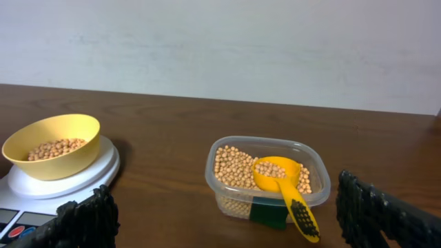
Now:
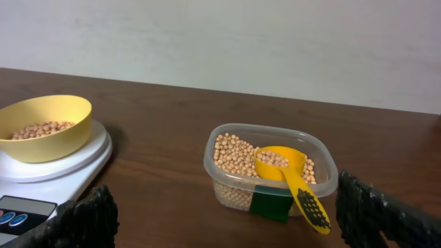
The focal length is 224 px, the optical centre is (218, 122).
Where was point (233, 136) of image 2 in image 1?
[232, 148]
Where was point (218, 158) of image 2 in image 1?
[218, 171]
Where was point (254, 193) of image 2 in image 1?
[252, 204]
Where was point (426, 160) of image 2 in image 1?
[421, 163]
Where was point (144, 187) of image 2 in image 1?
[151, 199]
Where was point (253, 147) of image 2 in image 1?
[252, 158]
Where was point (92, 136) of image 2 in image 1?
[101, 151]
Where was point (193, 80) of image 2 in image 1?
[195, 91]
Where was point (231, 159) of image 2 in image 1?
[231, 171]
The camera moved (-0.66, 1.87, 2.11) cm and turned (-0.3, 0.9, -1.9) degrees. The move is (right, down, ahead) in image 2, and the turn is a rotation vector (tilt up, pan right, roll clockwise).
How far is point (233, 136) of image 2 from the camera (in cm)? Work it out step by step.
Same point in image 1: (232, 148)
Lens distortion: small
Corrected for the turn = (232, 148) rotated by (0.3, -0.9, 1.9) degrees = (228, 147)
Shift in y = 147 - 136 = 11 px
Pixels from centre = 147 - 122 = 25 px
Depth = (focal length × move down - pixels from centre × move ahead) / shift = (224 × 1.87 - 25 × 2.11) / 11 = (418.88 - 52.75) / 11 = 366.13 / 11 = 33.3 cm
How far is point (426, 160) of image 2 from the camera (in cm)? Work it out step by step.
Same point in image 1: (421, 163)
Lens distortion: small
Corrected for the turn = (421, 163) rotated by (0.3, -0.9, 1.9) degrees = (413, 168)
Shift in x = 413 - 426 = -13 px
Pixels from centre = 413 - 218 = 195 px
Depth = (focal length × move right - pixels from centre × move ahead) / shift = (224 × (-0.66) - 195 × 2.11) / (-13) = (-147.84 - 411.45) / (-13) = -559.29 / (-13) = 43.0 cm
